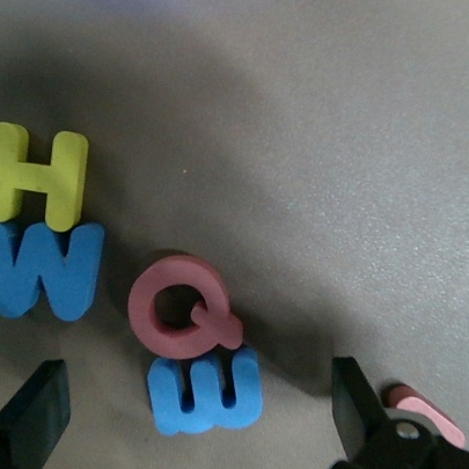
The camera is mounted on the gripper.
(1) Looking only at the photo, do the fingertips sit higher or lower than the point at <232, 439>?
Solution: higher
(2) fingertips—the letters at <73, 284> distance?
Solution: 5.6 centimetres
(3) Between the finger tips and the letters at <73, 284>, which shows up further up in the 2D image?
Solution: the letters at <73, 284>
